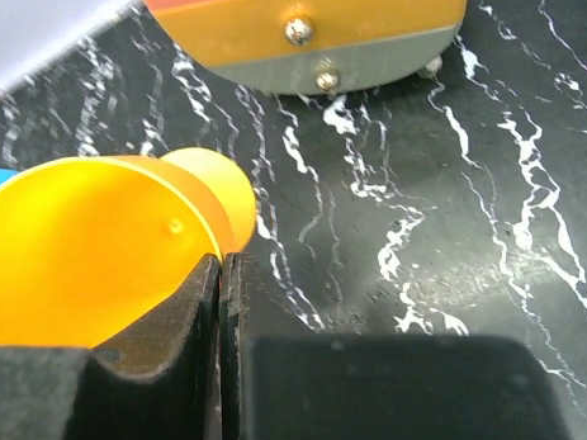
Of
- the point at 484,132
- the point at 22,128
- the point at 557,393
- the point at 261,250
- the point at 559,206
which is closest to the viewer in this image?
the point at 557,393

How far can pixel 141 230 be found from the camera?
0.685 ft

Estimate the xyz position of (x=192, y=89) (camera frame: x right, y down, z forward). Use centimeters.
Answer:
(-11.7, -15.0, 56.2)

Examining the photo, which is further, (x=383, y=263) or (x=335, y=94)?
(x=335, y=94)

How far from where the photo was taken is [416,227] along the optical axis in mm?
435

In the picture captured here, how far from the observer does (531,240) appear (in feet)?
1.32

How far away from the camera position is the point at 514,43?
0.44 meters

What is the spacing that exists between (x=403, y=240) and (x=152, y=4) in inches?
10.93

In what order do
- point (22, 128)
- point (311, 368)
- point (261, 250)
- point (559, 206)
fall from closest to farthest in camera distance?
point (311, 368), point (559, 206), point (261, 250), point (22, 128)

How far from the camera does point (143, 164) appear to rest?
0.14 m

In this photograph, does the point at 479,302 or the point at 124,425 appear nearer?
the point at 124,425

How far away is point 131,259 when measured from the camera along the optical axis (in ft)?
0.67

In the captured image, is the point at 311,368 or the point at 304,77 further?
the point at 304,77

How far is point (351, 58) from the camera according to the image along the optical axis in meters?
0.41

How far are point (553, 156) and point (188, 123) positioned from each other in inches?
14.12

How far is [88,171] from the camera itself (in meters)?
0.16

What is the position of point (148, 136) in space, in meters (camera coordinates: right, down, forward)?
(-0.169, -0.098, 0.569)

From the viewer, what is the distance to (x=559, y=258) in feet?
1.29

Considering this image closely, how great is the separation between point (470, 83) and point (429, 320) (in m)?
0.21

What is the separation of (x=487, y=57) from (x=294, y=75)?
170mm

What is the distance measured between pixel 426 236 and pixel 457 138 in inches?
3.53

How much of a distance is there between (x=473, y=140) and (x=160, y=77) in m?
0.36

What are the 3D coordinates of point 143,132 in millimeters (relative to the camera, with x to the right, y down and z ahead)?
(-176, -103, 573)
